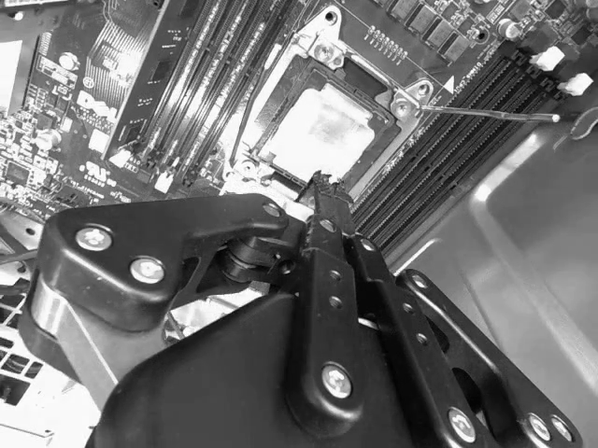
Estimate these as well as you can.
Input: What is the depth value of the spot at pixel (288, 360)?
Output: Around 6.9 cm.
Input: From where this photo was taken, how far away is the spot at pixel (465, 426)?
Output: I'd estimate 6.6 cm.
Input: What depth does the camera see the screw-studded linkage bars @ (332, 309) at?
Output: 7.9 cm from the camera.
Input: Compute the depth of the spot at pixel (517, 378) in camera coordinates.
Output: The camera is 9.4 cm from the spot at pixel (517, 378).
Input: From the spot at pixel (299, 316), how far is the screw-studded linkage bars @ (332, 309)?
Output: About 0.8 cm.
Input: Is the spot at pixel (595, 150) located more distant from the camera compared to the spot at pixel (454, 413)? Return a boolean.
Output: True
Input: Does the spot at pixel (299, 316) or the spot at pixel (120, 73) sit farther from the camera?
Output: The spot at pixel (120, 73) is the more distant one.
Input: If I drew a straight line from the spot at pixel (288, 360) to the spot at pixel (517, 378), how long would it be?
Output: approx 6.5 cm
